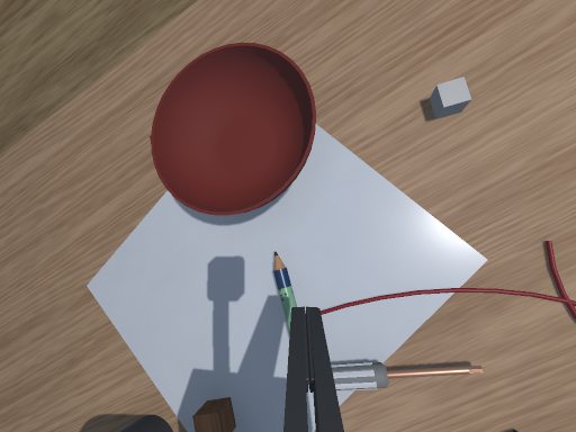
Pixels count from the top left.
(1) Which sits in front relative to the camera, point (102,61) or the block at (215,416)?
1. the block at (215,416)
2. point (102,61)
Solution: 1
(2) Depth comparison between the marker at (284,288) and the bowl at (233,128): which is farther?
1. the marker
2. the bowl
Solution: 2
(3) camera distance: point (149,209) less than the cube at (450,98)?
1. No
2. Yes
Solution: 1
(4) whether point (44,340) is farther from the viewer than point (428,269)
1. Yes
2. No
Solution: 1
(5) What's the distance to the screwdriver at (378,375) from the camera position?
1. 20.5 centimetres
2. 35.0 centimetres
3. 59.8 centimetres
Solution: 1
